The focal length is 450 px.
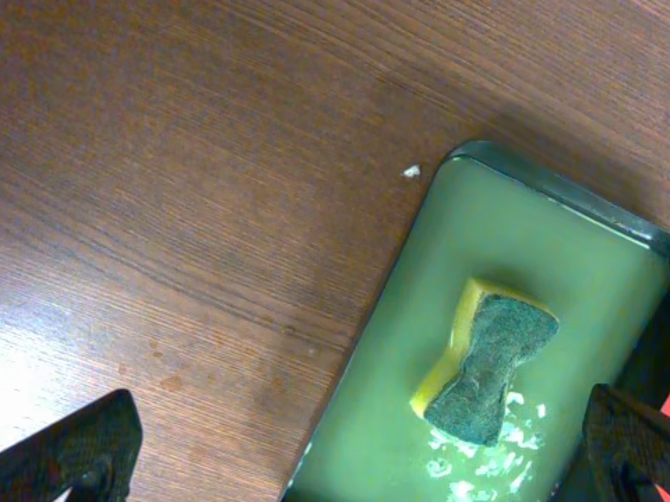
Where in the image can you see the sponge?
(490,361)

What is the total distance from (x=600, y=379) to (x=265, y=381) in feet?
0.728

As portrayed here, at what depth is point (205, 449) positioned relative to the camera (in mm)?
299

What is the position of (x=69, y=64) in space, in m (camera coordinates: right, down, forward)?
(-0.145, -0.102, 0.257)

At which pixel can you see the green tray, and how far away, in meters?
[518, 225], 0.272 meters

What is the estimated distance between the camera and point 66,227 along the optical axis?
272mm

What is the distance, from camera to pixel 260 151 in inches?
10.48

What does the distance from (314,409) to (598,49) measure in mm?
283

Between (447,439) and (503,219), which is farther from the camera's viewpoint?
(447,439)

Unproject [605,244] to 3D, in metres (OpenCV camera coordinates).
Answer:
(0.171, -0.004, 0.275)

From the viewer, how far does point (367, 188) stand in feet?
0.888

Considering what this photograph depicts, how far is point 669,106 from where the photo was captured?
265 mm

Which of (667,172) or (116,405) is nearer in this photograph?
(116,405)

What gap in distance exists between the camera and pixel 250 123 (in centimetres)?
26.4

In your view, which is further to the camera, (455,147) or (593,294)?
(593,294)

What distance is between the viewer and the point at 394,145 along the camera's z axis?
26.7 cm

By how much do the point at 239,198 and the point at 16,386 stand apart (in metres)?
0.181

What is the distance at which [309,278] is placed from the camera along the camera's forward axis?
0.280 metres

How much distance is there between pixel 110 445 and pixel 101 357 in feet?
0.739
